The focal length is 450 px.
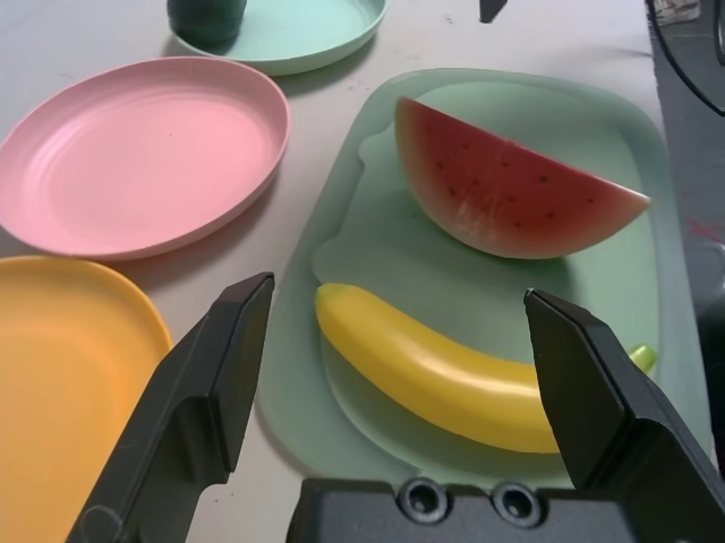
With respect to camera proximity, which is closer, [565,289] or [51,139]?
[565,289]

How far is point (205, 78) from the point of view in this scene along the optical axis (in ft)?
1.126

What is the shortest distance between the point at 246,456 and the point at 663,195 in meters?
0.286

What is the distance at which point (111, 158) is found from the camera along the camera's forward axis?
0.306 meters

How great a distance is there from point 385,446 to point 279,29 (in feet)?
1.242

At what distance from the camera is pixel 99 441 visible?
197mm

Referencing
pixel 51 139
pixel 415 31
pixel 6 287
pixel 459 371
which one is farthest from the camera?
pixel 415 31

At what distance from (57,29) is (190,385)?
19.24 inches

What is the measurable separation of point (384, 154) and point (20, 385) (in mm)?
247

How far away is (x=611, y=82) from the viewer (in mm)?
355

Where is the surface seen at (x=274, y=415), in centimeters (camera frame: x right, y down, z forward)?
(-4.0, 6.6, 20.7)

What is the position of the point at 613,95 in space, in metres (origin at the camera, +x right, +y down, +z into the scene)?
(0.196, -0.139, 0.345)

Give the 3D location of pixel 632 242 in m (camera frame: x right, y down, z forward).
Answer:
(0.156, -0.018, 0.255)

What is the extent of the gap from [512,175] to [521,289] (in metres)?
0.065

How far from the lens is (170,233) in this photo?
268mm

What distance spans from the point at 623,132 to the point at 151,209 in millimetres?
326

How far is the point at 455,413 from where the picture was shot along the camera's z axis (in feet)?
0.559

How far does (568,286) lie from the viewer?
0.785 ft

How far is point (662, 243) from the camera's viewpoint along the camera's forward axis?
255 mm

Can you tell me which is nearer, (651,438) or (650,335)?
(651,438)

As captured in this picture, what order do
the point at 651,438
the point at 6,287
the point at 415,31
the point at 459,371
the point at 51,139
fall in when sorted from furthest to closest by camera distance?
the point at 415,31 → the point at 51,139 → the point at 6,287 → the point at 459,371 → the point at 651,438

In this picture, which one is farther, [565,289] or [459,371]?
[565,289]

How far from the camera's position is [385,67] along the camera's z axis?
375 millimetres
